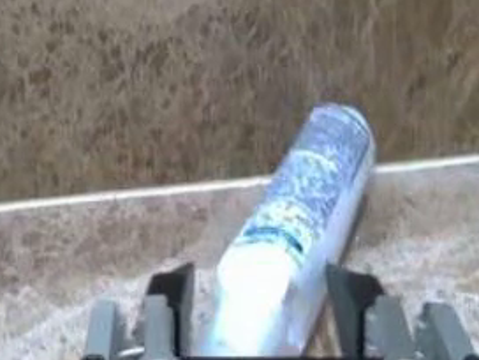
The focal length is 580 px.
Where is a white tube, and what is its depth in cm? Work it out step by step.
Position in the image: (286, 221)
Opposite edges: (248, 219), (342, 255)
Size in pixels = sqrt((342 - 248)^2 + (255 - 219)^2) = 101 px
Actual size ≈ 4.2 cm
Depth = focal length * actual size / size in pixels = 580 * 4.2 / 101 = 24.1 cm
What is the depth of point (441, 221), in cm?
27.8
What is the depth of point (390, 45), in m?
0.287
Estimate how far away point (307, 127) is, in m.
0.280
